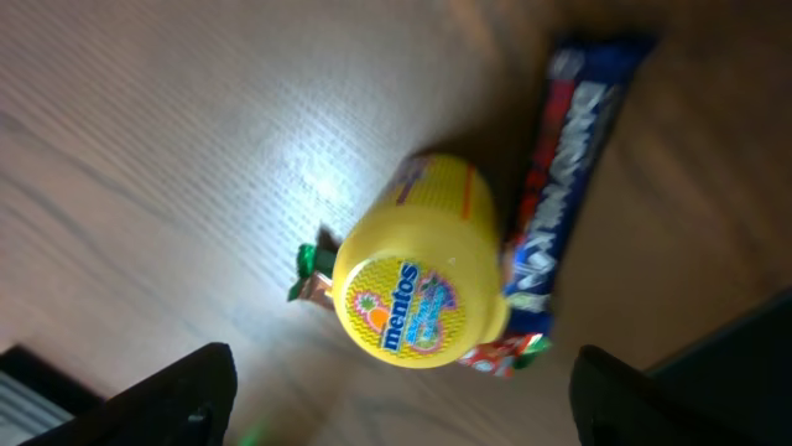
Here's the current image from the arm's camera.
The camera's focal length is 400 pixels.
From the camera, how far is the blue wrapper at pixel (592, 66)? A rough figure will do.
approximately 15 cm
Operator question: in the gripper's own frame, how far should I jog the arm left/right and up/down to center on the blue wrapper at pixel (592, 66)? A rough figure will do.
7 cm to the right, then 6 cm up
